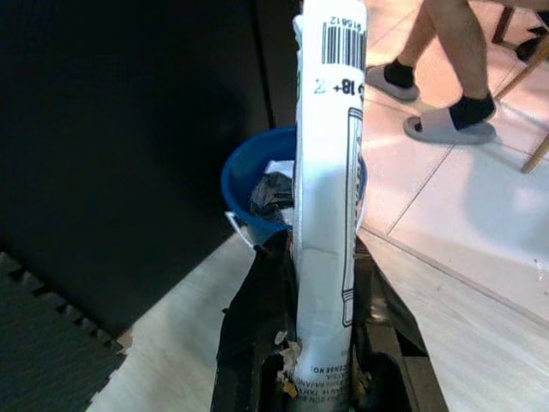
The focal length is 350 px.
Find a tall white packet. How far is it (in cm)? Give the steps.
Position in the image: (332, 26)
Edge pixels: (295, 205), (356, 206)
Apparent size = √((356 − 295)² + (206 − 205)²) = 61 px
Actual size ≈ 1.2 cm
Depth = focal length × actual size ÷ apparent size = 350 × 1.2 ÷ 61 = 6.9 cm
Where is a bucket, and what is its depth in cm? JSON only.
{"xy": [233, 182], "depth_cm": 74.6}
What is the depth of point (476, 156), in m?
1.016
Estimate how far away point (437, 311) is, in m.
0.744
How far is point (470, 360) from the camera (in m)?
0.676
